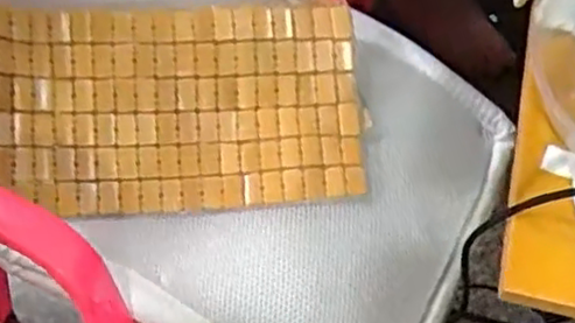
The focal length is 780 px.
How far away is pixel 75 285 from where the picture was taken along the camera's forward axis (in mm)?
524

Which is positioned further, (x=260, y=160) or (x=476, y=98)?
(x=476, y=98)

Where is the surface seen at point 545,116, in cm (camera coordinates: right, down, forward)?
(18.4, -3.2, 58.1)

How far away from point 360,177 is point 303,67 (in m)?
0.12

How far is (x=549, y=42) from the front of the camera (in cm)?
61.6

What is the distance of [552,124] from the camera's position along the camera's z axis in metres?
0.58

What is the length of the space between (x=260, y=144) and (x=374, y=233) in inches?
5.19

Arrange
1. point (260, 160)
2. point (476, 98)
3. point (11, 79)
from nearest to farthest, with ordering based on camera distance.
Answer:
point (11, 79) → point (260, 160) → point (476, 98)

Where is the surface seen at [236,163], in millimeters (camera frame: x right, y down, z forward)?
(-47, 2, 716)

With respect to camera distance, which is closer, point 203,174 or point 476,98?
point 203,174

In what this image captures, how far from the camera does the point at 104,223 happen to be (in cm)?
67.5

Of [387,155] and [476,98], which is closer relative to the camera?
[387,155]

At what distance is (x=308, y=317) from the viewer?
0.65 meters

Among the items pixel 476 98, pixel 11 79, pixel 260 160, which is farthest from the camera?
pixel 476 98

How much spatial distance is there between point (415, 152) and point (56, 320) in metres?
0.53

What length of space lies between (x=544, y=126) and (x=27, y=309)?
0.70m

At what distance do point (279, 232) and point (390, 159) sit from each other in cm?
12.2

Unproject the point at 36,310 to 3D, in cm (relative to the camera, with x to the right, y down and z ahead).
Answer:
(-32.6, 19.4, 99.1)

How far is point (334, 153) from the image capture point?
0.72 m

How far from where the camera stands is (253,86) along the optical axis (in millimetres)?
731

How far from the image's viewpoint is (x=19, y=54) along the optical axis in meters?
0.66

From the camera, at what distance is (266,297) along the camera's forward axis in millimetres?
658

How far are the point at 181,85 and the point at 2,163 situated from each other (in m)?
0.17
